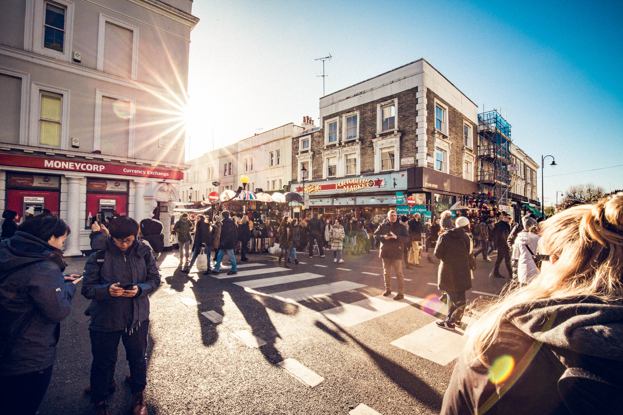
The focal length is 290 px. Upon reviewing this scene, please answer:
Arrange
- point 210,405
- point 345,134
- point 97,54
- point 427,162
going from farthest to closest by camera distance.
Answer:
point 345,134, point 427,162, point 97,54, point 210,405

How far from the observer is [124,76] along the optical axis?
45.9ft

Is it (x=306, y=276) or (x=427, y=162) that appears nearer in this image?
(x=306, y=276)

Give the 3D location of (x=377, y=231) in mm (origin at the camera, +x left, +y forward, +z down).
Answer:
(-1636, 7160, 606)

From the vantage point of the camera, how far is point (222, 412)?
9.02 feet

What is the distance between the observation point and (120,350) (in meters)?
3.96

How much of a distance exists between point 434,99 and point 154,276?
2290 centimetres

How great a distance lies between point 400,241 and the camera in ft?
22.1

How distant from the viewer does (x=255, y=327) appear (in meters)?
4.71

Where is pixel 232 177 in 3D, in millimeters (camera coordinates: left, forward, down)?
(9931, 36094, -3727)

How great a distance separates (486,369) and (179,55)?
1893 centimetres

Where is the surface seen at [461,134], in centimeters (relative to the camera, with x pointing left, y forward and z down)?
(-1305, 2508, -637)

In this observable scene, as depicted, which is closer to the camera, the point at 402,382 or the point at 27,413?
the point at 27,413

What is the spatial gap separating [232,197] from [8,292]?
40.7ft

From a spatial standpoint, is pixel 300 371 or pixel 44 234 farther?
pixel 300 371

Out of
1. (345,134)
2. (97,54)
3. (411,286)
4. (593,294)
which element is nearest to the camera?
(593,294)

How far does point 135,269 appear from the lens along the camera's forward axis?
9.31 ft

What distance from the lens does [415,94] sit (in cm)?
2030

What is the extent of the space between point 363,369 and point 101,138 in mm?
15226

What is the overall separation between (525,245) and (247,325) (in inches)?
214

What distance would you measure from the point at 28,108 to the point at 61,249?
1407cm

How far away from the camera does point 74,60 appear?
12.7 meters

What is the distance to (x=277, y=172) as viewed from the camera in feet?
98.9
